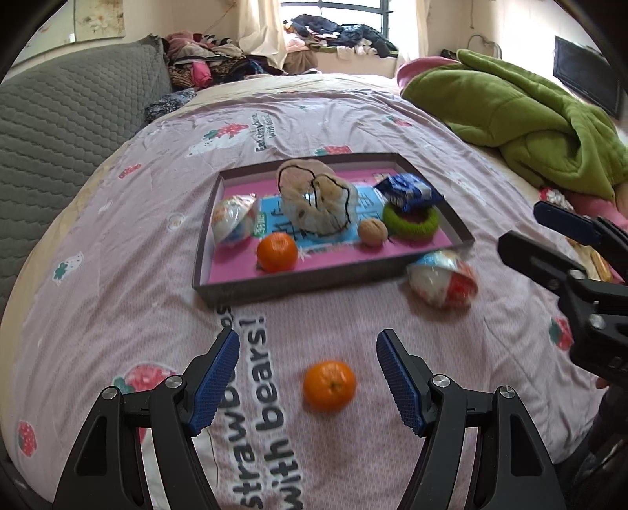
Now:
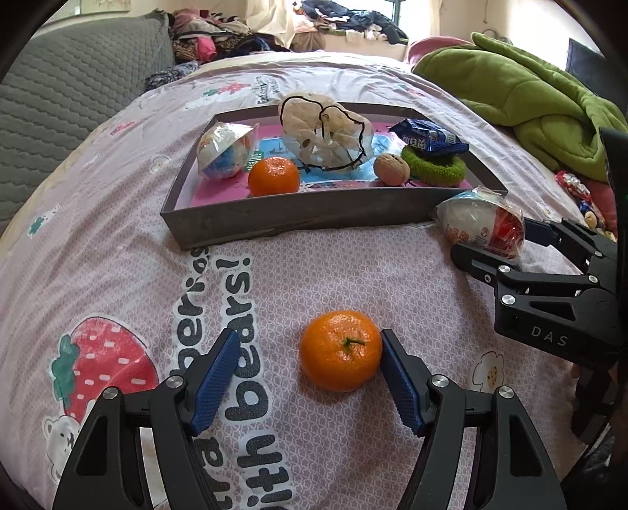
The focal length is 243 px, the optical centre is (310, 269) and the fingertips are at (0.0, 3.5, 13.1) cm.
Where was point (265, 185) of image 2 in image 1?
[271, 262]
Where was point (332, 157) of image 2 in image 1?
[323, 225]
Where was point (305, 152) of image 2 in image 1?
[301, 220]
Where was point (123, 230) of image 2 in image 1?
[154, 288]
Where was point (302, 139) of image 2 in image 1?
[298, 210]
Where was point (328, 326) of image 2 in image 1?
[320, 373]
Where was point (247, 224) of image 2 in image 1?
[260, 291]
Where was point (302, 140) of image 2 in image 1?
[298, 212]
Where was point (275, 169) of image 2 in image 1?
[278, 247]
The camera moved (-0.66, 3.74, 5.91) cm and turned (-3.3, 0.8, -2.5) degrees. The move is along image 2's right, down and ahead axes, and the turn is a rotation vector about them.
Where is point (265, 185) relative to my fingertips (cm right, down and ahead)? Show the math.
Match in image 1: (271, 262)
Lens distortion: too large to triangulate
Estimated depth ≈ 16.6 cm
Right of the camera ≈ -3.3 cm
Down from the camera ≈ -6.1 cm
From the fingertips = (right, down, depth) − fingertips = (-3.3, -6.1, 16.6) − (0.0, 3.5, 13.1) = (-3.3, -9.6, 3.5) cm
Between the fingers? no
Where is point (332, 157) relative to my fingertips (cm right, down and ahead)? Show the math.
Match in image 1: (323, 225)
Lens distortion: too large to triangulate
Estimated depth ≈ 20.1 cm
Right of the camera ≈ 2.0 cm
Down from the camera ≈ -10.0 cm
From the fingertips = (right, down, depth) − fingertips = (2.0, -10.0, 20.1) − (0.0, 3.5, 13.1) = (2.0, -13.5, 7.0) cm
Between the fingers? no
